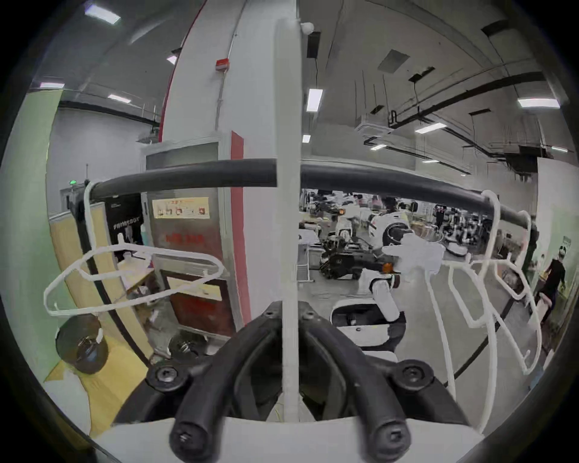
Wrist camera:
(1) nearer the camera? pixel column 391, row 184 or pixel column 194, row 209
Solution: Closer: pixel column 391, row 184
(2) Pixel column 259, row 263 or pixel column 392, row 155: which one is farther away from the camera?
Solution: Pixel column 392, row 155 is farther.
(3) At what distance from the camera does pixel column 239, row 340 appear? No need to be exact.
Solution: 67 mm or so.
